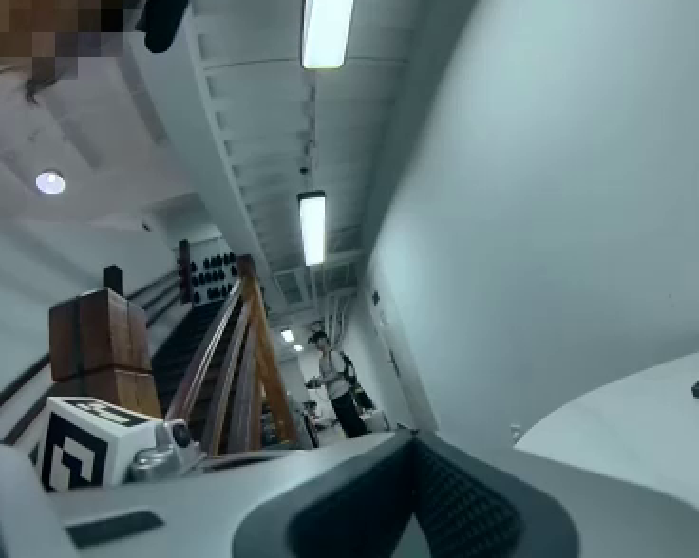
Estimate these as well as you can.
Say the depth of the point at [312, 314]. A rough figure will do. 15ft
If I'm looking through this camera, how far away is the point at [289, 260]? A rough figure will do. 12ft
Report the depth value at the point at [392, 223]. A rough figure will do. 8ft
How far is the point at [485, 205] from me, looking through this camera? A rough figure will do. 4ft
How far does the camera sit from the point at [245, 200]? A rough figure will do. 8ft
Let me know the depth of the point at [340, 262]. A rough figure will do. 12ft
